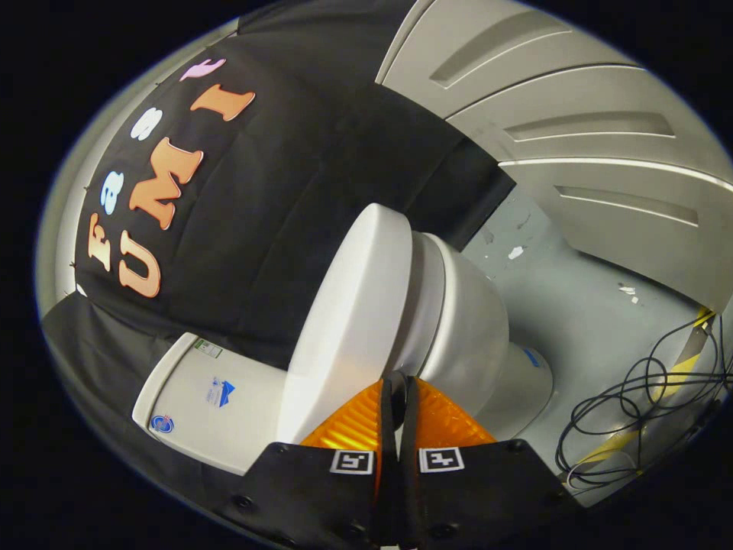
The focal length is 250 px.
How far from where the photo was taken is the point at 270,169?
897 mm

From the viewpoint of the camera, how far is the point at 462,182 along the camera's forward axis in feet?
3.397

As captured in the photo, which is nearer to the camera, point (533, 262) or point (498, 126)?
point (498, 126)

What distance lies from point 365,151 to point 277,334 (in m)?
1.181

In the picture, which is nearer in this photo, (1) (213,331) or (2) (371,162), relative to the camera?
(2) (371,162)

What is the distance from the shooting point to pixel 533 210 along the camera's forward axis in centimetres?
74.3

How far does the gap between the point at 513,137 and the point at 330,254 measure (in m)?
0.955

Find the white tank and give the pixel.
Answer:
(208, 401)

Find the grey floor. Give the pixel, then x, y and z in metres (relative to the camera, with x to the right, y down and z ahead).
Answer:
(575, 305), at (0.534, 0.091, 0.459)

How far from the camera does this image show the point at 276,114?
77.8 cm

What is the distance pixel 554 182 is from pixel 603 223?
122mm

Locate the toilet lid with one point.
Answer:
(349, 305)

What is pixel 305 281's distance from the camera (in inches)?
46.24

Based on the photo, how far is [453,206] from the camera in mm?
1089

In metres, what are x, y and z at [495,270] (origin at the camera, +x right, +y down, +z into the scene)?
(0.473, -0.023, 0.816)

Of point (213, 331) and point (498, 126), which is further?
point (213, 331)

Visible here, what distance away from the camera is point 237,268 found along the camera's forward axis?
1.073 meters

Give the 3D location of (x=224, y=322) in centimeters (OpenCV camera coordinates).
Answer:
(-82.4, 30.2, 121.5)

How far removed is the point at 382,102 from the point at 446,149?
1.284 feet

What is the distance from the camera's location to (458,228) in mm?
1145
